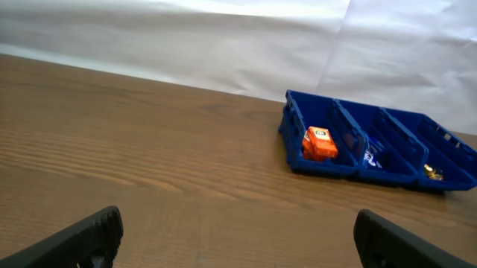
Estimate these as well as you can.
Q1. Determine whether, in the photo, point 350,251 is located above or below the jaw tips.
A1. Below

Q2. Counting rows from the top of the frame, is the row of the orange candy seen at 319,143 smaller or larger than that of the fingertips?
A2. Smaller

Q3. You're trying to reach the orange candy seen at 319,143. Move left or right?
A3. Right

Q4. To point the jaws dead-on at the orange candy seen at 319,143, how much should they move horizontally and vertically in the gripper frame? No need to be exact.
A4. Right 5 in, then down 4 in

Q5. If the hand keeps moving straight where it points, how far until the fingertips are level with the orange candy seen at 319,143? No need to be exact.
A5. 11 in

